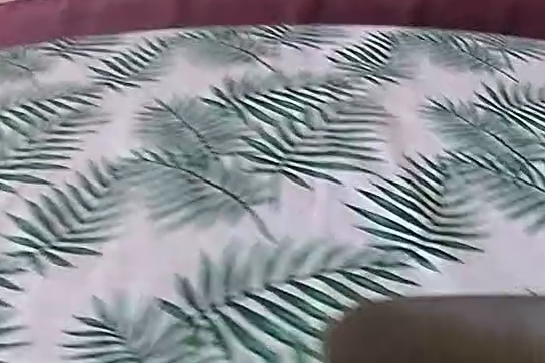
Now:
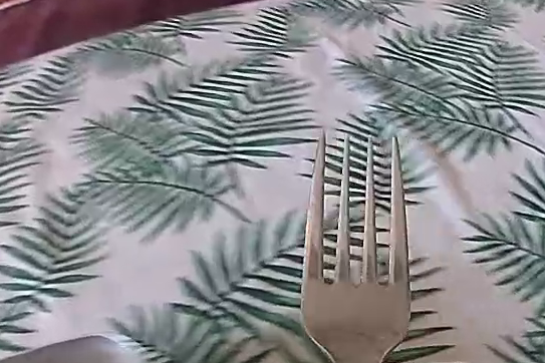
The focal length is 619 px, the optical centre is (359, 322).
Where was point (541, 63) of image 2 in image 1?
out of view
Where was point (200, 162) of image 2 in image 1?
out of view
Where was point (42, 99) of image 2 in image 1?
[371, 66]
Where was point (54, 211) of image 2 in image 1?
[418, 175]
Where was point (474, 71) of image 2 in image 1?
out of view
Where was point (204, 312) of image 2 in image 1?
out of view
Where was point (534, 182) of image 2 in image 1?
out of view
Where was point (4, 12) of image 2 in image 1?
out of view
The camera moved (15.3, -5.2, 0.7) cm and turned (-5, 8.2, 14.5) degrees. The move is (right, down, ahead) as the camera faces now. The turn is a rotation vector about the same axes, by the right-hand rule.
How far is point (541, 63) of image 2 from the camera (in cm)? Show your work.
Match in image 1: out of view, so can't triangulate
Depth by eye ≈ 48.7 cm
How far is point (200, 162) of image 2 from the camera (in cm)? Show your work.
Match in image 1: out of view, so can't triangulate
Depth by eye ≈ 38.9 cm
